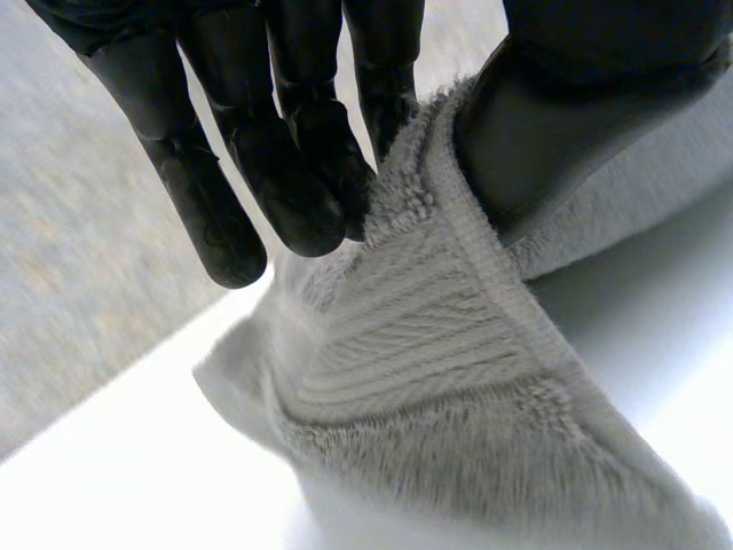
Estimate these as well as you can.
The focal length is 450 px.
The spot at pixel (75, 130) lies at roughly 52.7 cm from the camera.
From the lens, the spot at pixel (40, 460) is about 46.4 cm away.
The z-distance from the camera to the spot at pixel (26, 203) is 50.9 cm.
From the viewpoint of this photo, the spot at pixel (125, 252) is 56.3 cm away.
